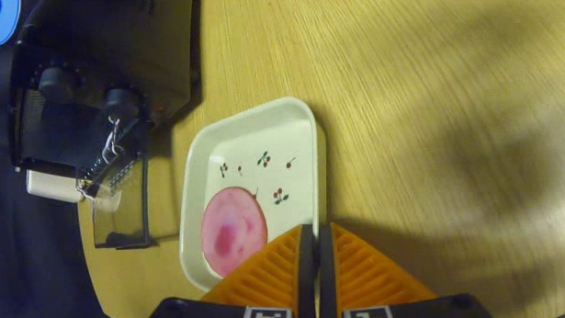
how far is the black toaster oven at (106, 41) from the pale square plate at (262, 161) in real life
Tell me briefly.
I'd say 180 millimetres.

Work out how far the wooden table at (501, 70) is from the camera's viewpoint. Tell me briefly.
Around 116 millimetres.

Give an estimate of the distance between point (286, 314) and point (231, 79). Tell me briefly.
My estimate is 239 millimetres.

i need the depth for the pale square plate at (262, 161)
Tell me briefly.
Depth: 216 millimetres.

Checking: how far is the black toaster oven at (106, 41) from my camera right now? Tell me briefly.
It's 211 millimetres away.

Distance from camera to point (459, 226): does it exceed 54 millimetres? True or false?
true

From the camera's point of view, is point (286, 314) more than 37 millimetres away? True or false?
true

